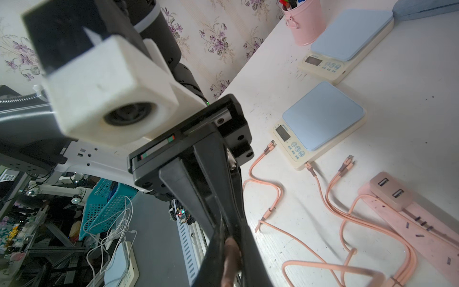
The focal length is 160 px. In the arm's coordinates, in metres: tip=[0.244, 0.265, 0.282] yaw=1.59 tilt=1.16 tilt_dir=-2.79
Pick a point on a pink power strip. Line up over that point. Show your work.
Pink power strip: pixel (421, 224)
Spot straight below the gripper: (236, 235)
Offset right in the picture ≈ 0.127 m
Offset up in the picture ≈ 0.024 m
Picture right, in the arm's axes = (cos(yaw), sin(yaw)) = (cos(1.59), sin(1.59)) = (-0.019, 1.000)
Picture up, in the arm's axes = (-sin(yaw), cos(yaw)) = (-1.000, -0.019)
Move = offset right · picture right + offset up · picture up = 0.127 · (-0.019, 1.000) + 0.024 · (-1.000, -0.019) = (-0.026, 0.127) m
Goal = tip + move = (0.244, 0.265) + (-0.026, 0.127) = (0.218, 0.392) m
Length of the move = √((-0.026)² + 0.127²) = 0.130 m
Lined up before moving (within 0.02 m)? 0.130 ≥ 0.02, so no
